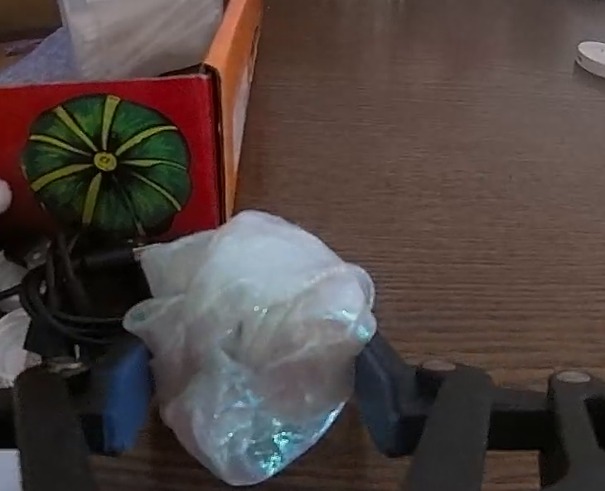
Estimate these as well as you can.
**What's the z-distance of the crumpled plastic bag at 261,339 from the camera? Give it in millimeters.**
117

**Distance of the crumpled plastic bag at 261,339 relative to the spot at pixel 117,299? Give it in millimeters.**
79

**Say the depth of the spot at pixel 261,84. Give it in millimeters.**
327

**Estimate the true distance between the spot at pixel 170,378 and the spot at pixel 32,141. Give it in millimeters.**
110

